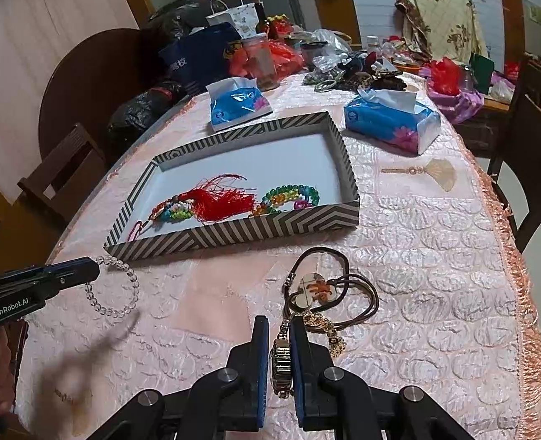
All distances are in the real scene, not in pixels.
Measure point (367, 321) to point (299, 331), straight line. Around 0.120 m.
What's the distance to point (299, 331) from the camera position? Around 0.096 m.
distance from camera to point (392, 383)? Around 0.146 m.
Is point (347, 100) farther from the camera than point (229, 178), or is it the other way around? Point (347, 100).
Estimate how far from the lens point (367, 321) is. Around 0.187 m.
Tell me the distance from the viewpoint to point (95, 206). Around 0.490 m.
